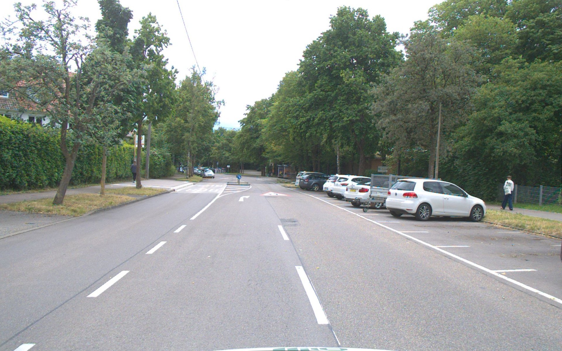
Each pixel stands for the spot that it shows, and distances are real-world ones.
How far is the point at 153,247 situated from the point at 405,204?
1052 centimetres

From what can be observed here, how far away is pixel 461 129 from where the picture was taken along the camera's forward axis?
31880 millimetres

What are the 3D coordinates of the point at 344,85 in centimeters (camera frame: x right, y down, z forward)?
(458, -647, 3698)

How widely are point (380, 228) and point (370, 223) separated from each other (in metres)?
1.41

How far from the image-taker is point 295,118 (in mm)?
38973

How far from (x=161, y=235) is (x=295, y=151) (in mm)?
48762

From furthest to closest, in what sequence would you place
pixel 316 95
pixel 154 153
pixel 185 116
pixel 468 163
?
pixel 185 116 → pixel 154 153 → pixel 316 95 → pixel 468 163

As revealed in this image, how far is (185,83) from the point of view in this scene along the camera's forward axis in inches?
2433

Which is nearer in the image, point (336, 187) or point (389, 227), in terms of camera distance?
point (389, 227)

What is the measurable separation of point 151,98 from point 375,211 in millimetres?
16513

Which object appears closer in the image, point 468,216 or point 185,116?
point 468,216

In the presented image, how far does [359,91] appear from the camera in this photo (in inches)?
1408

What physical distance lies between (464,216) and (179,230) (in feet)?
35.2

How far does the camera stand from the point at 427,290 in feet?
20.8

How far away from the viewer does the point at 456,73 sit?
84.8 feet

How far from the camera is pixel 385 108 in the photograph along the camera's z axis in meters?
26.2

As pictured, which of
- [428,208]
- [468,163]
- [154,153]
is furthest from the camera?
[154,153]

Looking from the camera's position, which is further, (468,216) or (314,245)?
(468,216)

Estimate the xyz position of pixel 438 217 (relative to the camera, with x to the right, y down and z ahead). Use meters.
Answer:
(6.03, 1.70, 18.62)

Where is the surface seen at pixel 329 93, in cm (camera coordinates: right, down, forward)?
(385, -674, 4194)

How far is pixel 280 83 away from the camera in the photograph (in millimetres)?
63797

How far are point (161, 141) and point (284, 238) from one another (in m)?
46.5

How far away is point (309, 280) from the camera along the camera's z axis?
6.79m
